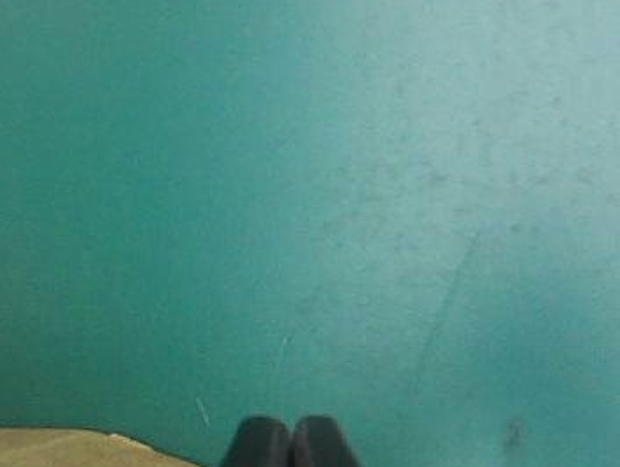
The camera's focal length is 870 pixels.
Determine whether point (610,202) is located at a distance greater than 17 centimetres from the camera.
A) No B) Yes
B
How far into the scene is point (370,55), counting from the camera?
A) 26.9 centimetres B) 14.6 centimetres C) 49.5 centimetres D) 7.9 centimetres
A
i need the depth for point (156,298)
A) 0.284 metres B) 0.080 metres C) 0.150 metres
A
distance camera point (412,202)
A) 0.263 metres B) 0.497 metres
A
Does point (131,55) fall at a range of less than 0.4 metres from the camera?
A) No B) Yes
B
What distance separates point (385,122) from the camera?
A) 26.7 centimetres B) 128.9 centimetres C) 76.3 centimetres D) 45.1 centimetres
A
